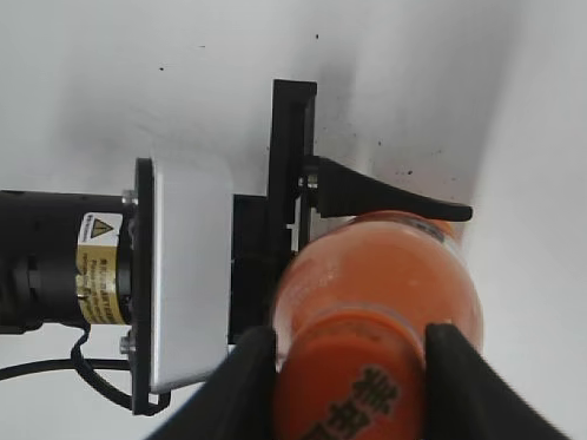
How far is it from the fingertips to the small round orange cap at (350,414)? 1.8 centimeters in a straight line.
